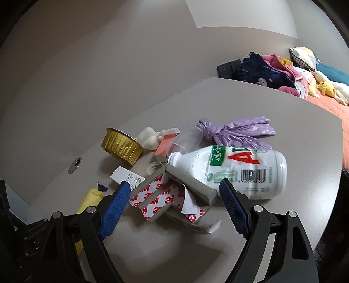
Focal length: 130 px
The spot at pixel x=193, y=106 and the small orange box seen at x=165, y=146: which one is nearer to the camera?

Closer: the small orange box seen at x=165, y=146

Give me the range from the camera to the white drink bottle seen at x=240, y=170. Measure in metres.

The camera is 0.125 m from the white drink bottle seen at x=240, y=170.

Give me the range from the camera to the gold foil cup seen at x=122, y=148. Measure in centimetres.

Around 19.7 cm.

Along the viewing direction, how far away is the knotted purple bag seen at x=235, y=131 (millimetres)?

The camera is 195 mm from the knotted purple bag seen at x=235, y=131.

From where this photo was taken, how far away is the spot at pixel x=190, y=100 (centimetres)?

The camera is 36.7 cm from the spot at pixel x=190, y=100.

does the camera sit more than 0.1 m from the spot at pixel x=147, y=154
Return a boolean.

True

